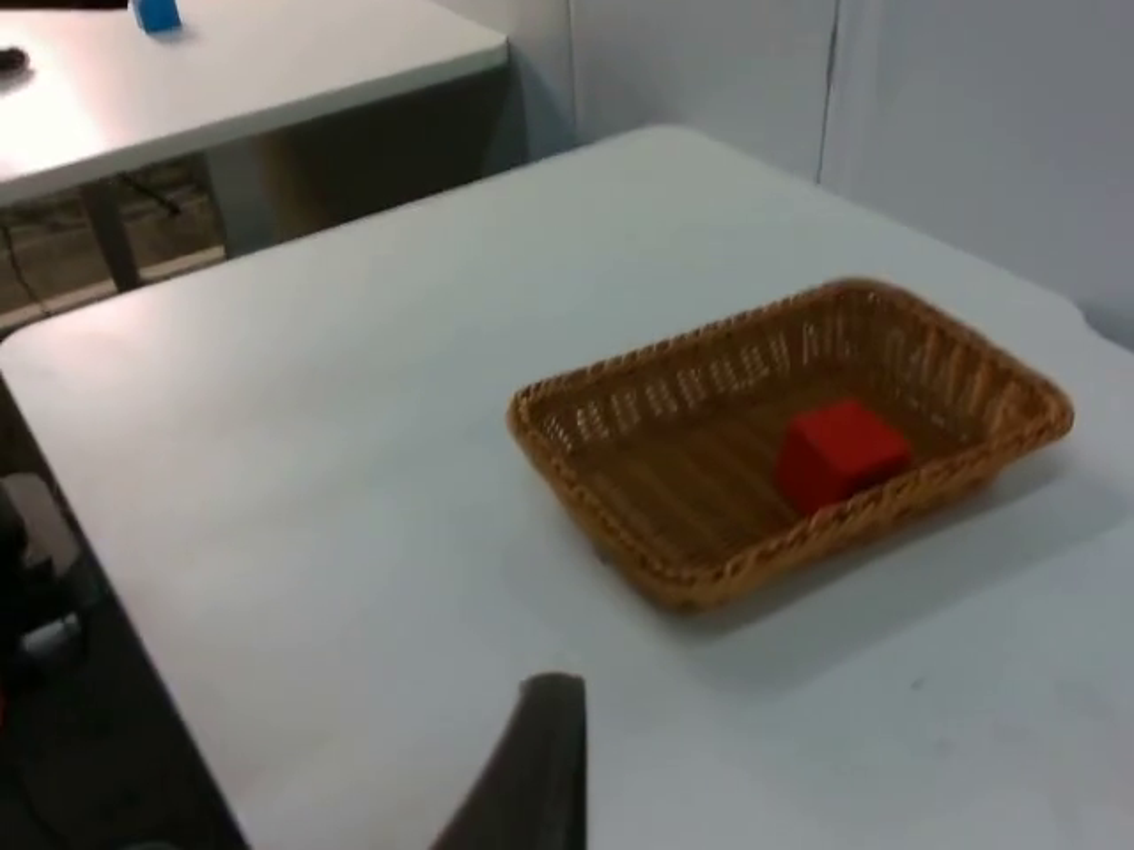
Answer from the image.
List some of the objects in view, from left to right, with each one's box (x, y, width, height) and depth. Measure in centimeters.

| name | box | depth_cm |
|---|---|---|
| black object | [80, 181, 64, 111] | 227.0 |
| brown wicker basket | [509, 280, 565, 331] | 67.6 |
| red cube | [774, 398, 137, 116] | 58.7 |

